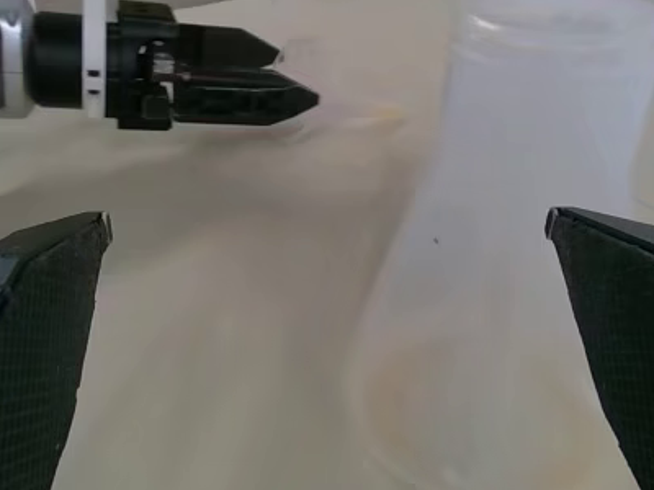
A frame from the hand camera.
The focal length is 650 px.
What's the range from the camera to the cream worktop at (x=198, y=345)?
About 9.7 in.

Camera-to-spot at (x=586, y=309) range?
About 3.7 in.

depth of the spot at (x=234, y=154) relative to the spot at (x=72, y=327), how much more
About 10.7 in.

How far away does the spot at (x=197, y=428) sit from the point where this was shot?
About 8.5 in.

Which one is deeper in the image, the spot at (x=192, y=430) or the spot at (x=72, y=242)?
The spot at (x=192, y=430).

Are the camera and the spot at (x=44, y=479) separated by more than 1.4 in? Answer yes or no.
Yes.

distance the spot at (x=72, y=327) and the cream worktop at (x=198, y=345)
About 6.4 in.

